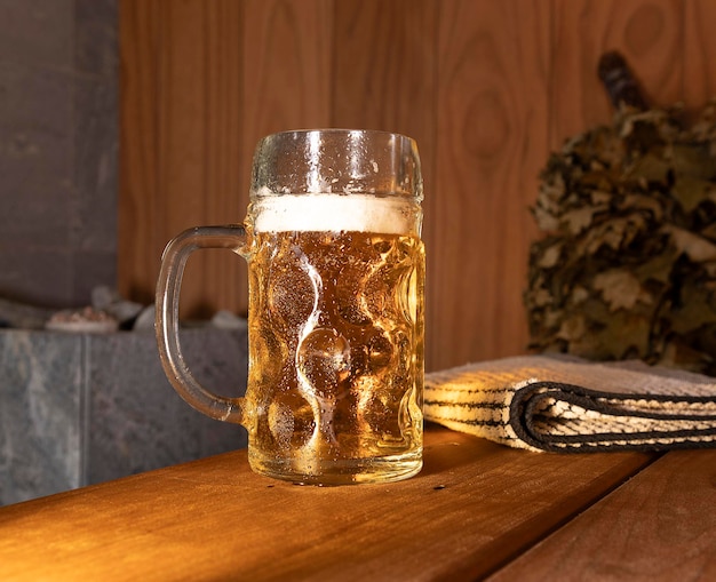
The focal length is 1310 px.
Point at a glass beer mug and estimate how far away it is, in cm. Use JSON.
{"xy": [321, 308], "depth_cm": 71.7}
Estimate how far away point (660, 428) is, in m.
0.83
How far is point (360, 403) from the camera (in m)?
0.72
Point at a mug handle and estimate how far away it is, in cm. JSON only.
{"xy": [170, 318], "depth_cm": 74.1}
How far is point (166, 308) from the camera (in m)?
0.74
